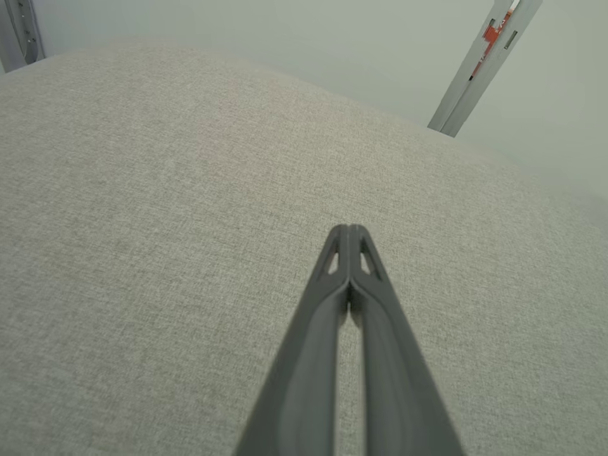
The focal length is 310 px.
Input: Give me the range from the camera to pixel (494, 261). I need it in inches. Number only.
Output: 9
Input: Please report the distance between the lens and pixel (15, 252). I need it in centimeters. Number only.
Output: 17
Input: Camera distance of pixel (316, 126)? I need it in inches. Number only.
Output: 12
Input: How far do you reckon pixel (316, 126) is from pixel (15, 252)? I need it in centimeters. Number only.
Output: 24
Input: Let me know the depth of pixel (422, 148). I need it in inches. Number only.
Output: 13
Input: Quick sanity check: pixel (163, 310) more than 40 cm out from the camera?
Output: no
